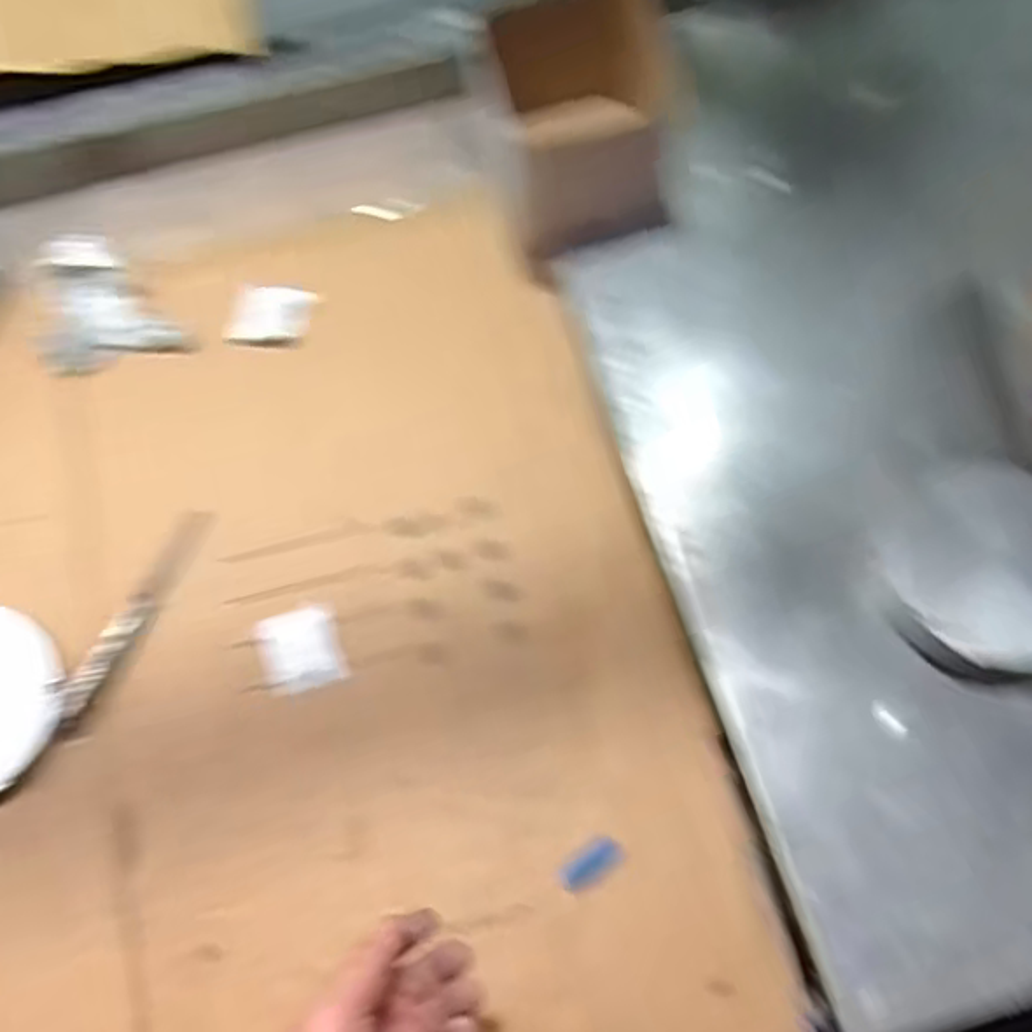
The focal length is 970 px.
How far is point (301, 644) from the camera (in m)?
0.70
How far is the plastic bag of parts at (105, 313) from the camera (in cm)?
78.7
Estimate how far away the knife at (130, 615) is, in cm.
69.9
